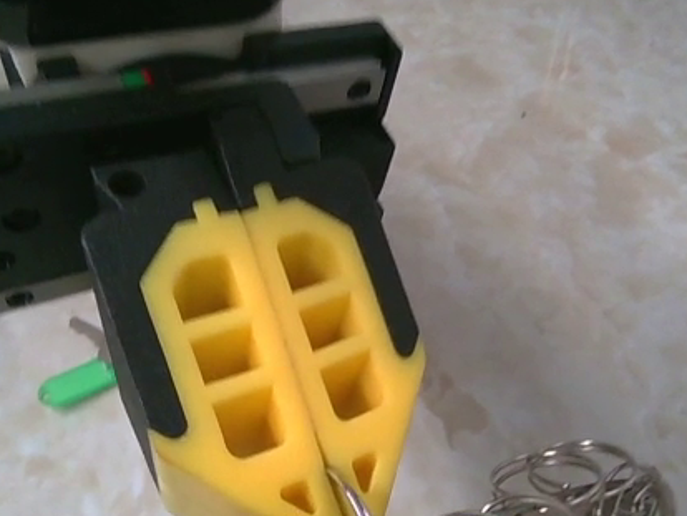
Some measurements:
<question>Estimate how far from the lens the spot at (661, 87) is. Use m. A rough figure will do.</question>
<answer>The camera is 0.55m from the spot at (661, 87).</answer>
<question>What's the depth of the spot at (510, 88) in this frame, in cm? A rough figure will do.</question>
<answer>Depth: 55cm.</answer>
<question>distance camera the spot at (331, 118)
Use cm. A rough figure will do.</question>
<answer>About 16cm.</answer>
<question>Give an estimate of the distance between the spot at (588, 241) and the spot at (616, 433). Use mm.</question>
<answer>Estimated: 143mm.</answer>
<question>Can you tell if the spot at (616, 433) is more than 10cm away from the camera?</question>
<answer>yep</answer>
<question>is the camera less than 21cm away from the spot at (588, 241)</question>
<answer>nope</answer>
